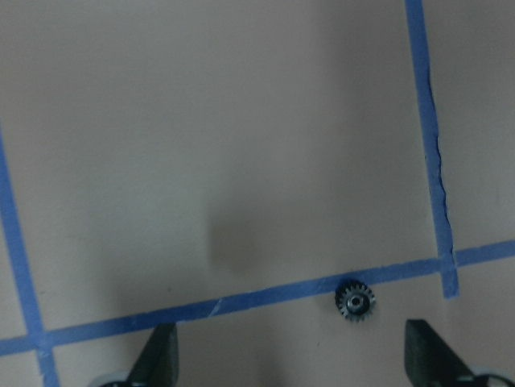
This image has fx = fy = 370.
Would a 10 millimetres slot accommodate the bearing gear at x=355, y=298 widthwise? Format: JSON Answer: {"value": false}
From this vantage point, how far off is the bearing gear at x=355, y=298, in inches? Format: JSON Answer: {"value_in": 8.6}
